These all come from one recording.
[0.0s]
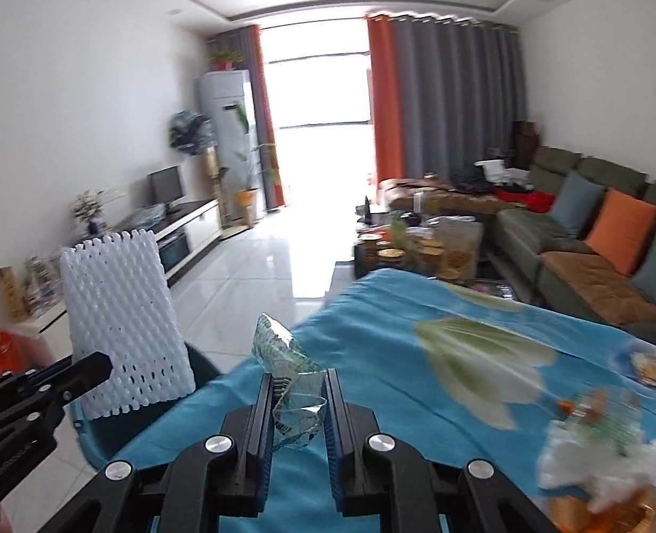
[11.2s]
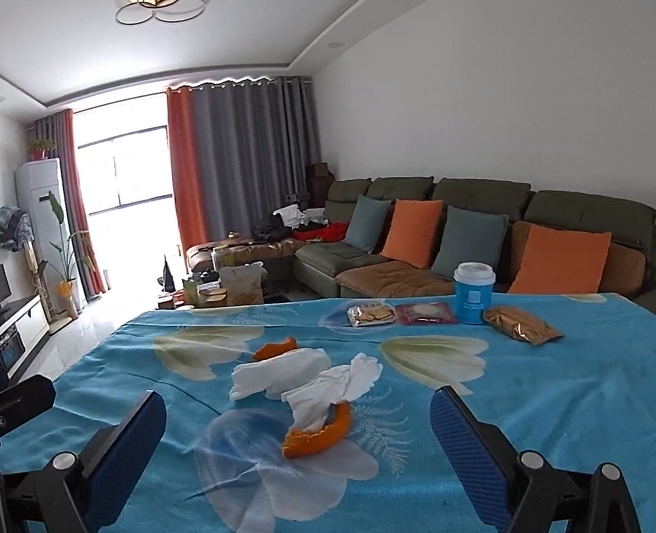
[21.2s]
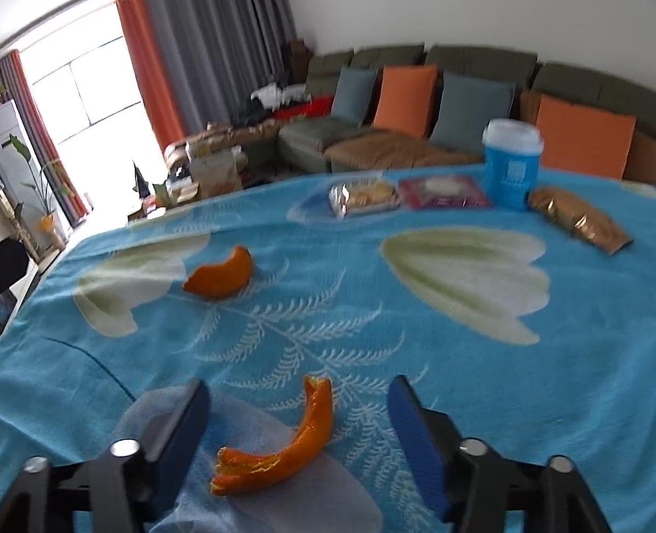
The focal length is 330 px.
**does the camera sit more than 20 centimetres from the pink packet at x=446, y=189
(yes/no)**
yes

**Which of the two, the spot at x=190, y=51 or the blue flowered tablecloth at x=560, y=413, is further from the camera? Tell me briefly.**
The spot at x=190, y=51 is the more distant one.

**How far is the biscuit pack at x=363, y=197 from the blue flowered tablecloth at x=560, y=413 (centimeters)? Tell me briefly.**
24 centimetres or so.

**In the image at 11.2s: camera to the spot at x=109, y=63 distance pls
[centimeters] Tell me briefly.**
Approximately 219 centimetres.

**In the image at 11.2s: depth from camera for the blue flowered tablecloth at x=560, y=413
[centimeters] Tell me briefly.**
I'd estimate 22 centimetres.

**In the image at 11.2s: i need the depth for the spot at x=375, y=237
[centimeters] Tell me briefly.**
Roughly 234 centimetres from the viewpoint.

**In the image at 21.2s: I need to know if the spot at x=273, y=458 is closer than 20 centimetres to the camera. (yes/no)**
yes

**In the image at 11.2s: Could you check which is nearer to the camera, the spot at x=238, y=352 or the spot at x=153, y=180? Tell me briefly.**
Looks like the spot at x=238, y=352.

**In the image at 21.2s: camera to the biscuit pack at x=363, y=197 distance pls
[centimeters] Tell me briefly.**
The depth is 30 centimetres.

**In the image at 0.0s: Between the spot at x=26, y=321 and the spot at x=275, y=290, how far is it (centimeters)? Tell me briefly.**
Estimated: 156 centimetres.

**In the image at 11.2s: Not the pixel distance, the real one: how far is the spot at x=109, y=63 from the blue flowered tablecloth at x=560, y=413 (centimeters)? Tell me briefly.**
About 369 centimetres.

